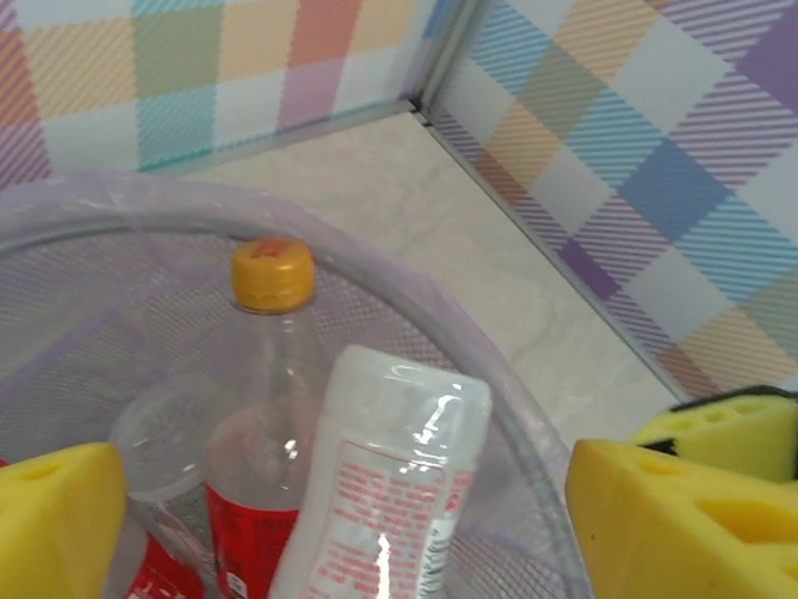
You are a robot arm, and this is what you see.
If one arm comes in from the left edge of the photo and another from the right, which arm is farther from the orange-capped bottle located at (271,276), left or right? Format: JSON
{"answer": "right"}
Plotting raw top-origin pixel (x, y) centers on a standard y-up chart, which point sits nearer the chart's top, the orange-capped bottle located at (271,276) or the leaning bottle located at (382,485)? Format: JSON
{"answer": "the leaning bottle"}
